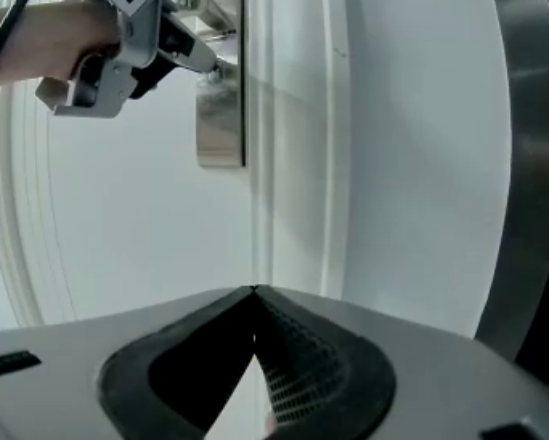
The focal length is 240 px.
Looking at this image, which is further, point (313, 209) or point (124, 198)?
point (124, 198)

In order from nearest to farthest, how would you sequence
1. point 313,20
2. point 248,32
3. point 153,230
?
point 313,20, point 248,32, point 153,230

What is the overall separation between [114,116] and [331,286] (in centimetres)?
26.2

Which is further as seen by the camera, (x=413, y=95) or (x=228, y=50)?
(x=228, y=50)

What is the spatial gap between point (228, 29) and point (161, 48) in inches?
5.48

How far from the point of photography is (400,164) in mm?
230

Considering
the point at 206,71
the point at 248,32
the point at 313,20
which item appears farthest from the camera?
the point at 248,32

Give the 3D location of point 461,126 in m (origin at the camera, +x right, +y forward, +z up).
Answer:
(0.193, 0.204, 0.085)

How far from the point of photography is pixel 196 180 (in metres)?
0.324

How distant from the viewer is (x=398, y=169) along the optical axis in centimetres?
23.1

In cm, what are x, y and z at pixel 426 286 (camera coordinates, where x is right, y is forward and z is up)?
(17.0, 25.8, -8.0)

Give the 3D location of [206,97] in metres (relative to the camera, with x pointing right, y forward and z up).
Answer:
(-0.089, 0.280, 0.159)

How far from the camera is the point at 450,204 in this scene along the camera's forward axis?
22.9 centimetres

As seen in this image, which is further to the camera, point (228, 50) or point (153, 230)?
point (153, 230)

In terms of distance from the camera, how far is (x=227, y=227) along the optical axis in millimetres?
331

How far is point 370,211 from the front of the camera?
0.822 feet

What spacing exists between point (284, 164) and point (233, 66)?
0.147m

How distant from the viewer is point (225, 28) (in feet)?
0.805

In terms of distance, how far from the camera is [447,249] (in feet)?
0.793

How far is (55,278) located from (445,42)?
922 millimetres

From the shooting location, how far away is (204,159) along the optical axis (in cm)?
30.8

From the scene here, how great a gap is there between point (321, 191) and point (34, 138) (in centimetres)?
69.5

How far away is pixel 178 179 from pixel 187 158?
0.034m
